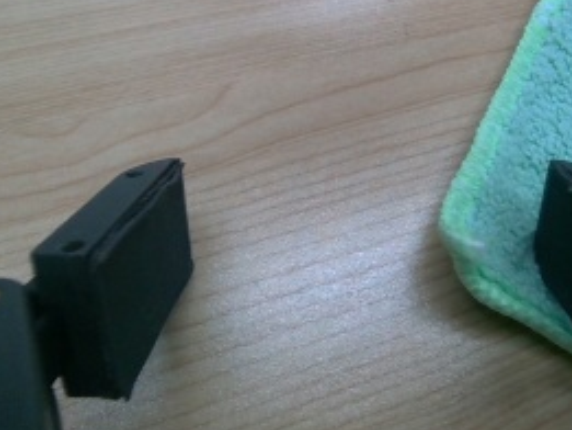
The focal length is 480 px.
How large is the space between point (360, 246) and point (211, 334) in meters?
0.04

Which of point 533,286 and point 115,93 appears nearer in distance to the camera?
point 533,286

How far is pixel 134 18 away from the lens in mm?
138

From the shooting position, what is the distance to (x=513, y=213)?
0.10 meters

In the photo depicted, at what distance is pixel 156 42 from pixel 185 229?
0.220 feet

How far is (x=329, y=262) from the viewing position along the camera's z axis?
105mm

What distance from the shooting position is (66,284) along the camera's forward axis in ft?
0.22

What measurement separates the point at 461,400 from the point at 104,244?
2.82 inches

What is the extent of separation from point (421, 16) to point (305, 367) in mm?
100

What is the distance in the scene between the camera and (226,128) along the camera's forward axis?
0.397 feet

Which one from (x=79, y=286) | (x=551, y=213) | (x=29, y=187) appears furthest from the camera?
(x=29, y=187)

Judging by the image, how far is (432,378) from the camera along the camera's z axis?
94 millimetres

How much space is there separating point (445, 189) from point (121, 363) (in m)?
0.07

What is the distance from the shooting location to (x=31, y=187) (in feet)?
0.39

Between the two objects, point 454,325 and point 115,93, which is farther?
point 115,93

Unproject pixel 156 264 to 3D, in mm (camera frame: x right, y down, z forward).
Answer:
(-21, 8, 81)

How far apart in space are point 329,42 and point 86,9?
71 millimetres

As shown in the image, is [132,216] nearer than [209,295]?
Yes

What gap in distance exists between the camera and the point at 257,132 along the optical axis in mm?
120

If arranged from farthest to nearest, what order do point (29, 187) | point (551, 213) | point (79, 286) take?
point (29, 187) > point (551, 213) > point (79, 286)

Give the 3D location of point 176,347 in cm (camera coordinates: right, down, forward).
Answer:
(-2.2, 2.7, 10.1)

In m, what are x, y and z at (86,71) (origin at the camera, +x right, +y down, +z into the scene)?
(-0.053, -0.039, 0.132)

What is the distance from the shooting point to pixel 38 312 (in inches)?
2.69
